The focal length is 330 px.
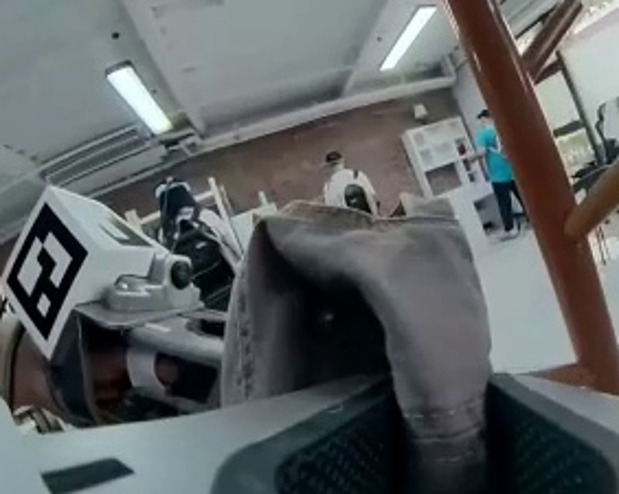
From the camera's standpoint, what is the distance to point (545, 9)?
270.7 cm

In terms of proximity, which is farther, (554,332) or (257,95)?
(257,95)

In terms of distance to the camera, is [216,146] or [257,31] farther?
[216,146]

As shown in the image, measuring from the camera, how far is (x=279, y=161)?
184.30 inches

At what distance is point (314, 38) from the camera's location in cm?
324.2

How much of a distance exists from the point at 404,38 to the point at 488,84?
3517 millimetres

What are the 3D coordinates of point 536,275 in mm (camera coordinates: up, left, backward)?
(-290, -1853, -2331)

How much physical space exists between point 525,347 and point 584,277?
181.0 cm

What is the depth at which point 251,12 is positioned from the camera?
2.581 m

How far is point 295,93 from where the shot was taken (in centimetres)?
445.4

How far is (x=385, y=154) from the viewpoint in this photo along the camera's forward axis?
15.410 ft

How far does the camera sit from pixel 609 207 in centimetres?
12.1

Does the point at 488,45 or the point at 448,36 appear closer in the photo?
the point at 488,45

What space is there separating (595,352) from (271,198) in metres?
4.634

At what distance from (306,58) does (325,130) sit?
3.975 ft

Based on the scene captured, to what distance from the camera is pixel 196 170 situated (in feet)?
15.128

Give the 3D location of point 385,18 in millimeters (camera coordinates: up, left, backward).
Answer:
(2310, -588, -2902)

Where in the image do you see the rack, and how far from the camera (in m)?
(470,14), 0.158 m
